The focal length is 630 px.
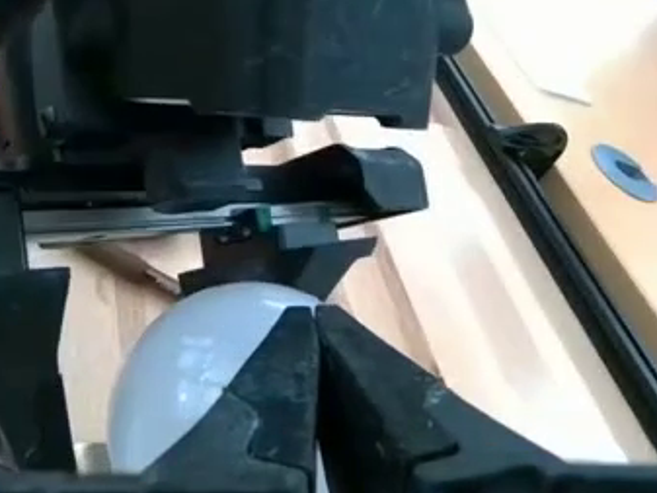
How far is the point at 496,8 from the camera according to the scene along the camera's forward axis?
0.69 metres

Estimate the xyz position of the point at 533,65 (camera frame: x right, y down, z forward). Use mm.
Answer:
(196, -176, 639)

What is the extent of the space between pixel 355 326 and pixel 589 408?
1.045 feet

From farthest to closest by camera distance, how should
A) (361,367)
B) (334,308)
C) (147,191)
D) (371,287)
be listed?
(371,287) > (147,191) > (334,308) > (361,367)

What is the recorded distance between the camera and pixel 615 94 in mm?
691

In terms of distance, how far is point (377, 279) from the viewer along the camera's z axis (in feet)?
1.16

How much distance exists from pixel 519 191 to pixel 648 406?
0.17 m

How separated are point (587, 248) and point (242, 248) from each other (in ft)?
1.25

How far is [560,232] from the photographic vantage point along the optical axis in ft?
1.54

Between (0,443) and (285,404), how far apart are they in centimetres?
7.2

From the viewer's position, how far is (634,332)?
457 millimetres

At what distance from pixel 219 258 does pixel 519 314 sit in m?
0.27

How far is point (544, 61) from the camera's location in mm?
660

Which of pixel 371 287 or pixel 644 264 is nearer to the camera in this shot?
pixel 371 287

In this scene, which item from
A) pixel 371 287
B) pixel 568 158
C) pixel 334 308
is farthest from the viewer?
pixel 568 158

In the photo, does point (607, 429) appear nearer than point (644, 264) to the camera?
Yes

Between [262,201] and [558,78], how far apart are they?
1.819 ft

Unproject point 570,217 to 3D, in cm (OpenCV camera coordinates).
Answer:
(17.9, -2.2, 50.0)

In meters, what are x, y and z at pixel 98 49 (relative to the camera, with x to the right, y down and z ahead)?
(-0.043, -0.037, 0.115)

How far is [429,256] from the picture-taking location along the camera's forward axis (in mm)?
389

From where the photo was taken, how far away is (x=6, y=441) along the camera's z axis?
0.362 feet

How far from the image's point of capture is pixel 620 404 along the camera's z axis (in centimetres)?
38.8
